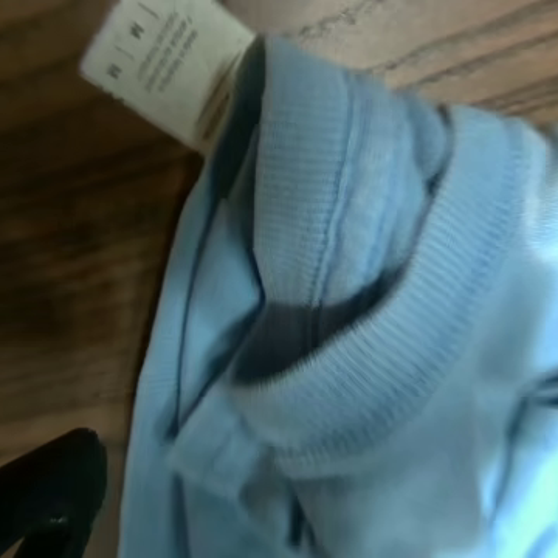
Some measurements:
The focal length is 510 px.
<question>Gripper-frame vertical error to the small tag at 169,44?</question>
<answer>Up by 7.0 cm.</answer>
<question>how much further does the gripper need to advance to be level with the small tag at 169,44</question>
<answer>Around 3.9 cm.</answer>
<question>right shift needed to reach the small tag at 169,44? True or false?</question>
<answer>False.</answer>
